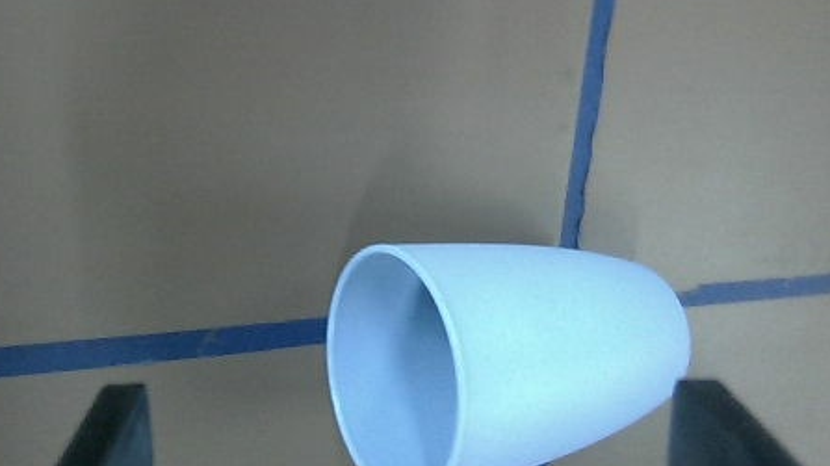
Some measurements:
Let me know whether the small pale lavender-blue plastic cup exceeds 130 millimetres in width.
(A) Yes (B) No

B

Distance of the small pale lavender-blue plastic cup from the lens?
(A) 115 millimetres (B) 235 millimetres (C) 164 millimetres (D) 336 millimetres

B

Sanity check: how long is the small pale lavender-blue plastic cup really?
(A) 58 millimetres (B) 121 millimetres

B

